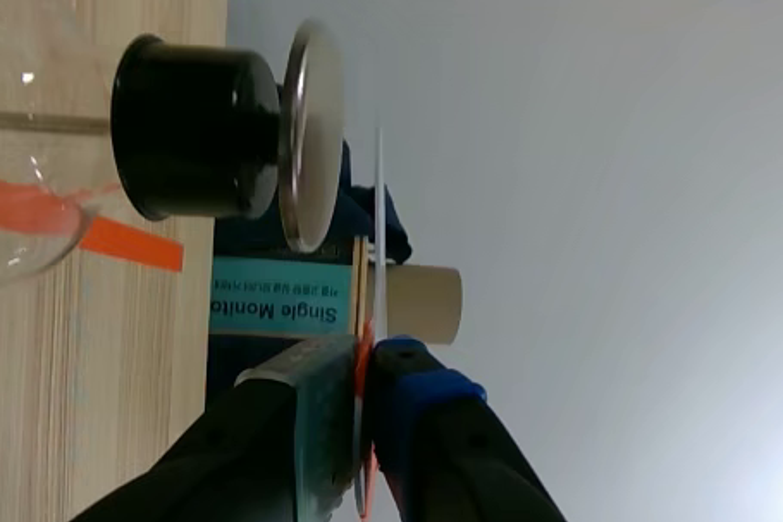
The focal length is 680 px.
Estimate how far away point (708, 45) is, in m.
0.904
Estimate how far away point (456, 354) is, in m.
1.327
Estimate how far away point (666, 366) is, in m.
1.303
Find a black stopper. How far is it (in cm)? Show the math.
Pixel: (191, 107)
Endpoints: (195, 47), (195, 214)
Span in the image = 214 - 47 = 167 px
Real span ≈ 3.4 cm
Depth = focal length * real span / span in the image = 680 * 3.4 / 167 = 13.8 cm
